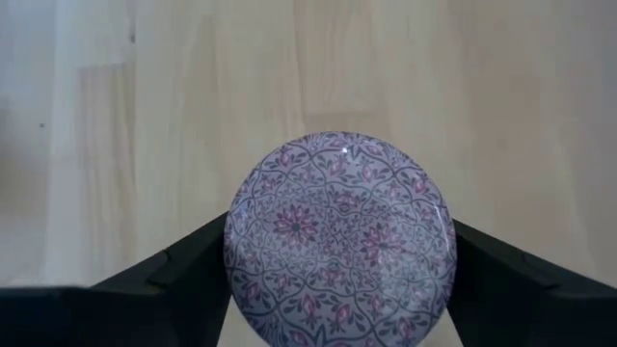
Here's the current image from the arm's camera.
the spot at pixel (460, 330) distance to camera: 8.5 cm
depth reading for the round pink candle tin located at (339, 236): 7.9 cm
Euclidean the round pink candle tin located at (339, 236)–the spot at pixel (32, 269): 17.0 cm
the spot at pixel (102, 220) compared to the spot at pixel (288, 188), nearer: The spot at pixel (288, 188)
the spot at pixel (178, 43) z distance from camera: 18.0 cm
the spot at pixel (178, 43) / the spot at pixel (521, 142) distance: 19.9 cm
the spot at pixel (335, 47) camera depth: 17.9 cm
